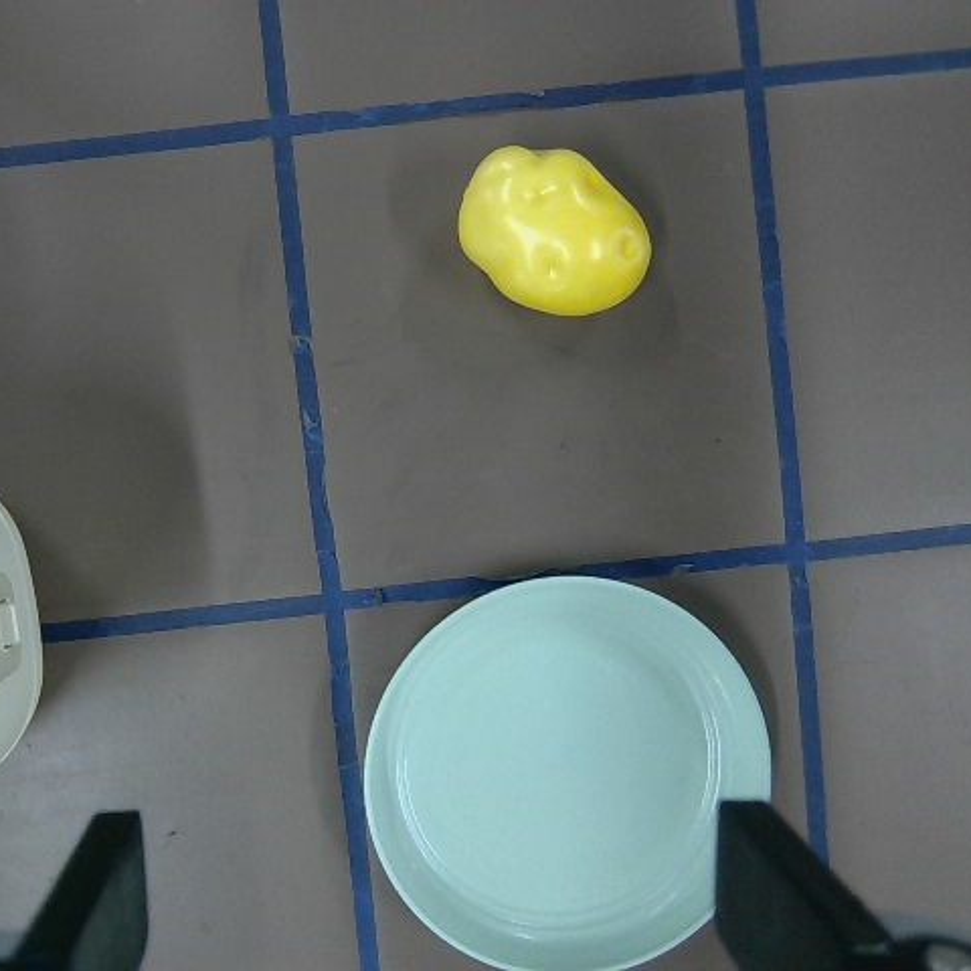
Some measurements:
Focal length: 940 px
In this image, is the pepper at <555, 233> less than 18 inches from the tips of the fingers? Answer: Yes
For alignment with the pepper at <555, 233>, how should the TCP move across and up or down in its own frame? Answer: Right by 3.1 inches / up by 5.8 inches
